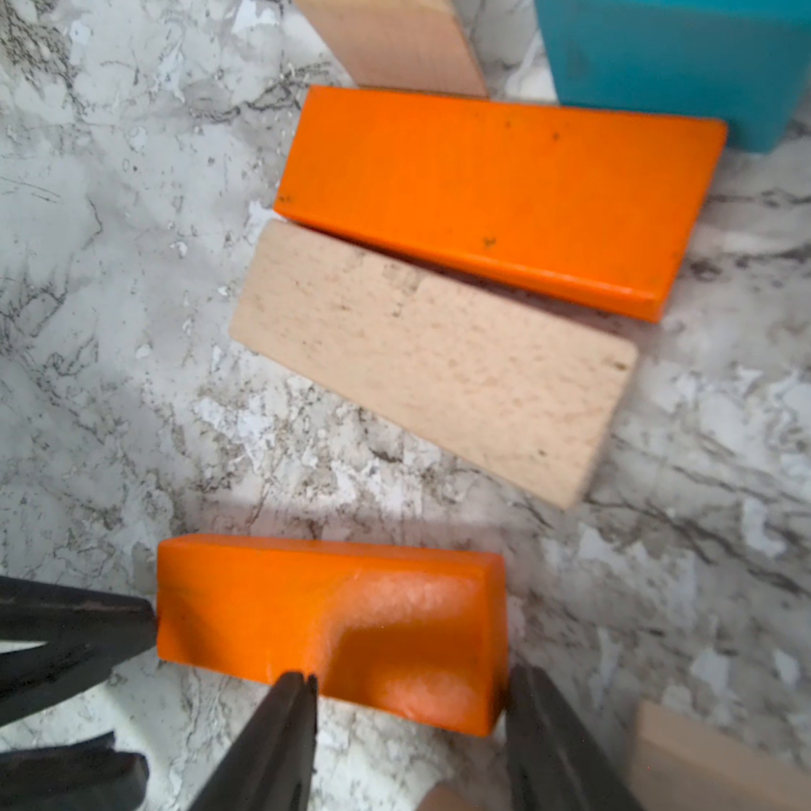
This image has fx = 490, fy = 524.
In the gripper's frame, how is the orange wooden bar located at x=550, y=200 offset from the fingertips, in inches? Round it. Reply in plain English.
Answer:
Shift 1 inch right, 3 inches up and 1 inch forward.
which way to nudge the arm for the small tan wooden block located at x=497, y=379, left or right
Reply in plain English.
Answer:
The small tan wooden block located at x=497, y=379? right.
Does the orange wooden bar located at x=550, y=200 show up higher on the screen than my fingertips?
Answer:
Yes.
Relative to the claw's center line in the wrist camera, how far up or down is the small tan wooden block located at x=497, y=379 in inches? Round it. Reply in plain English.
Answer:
2 inches up in the wrist view.
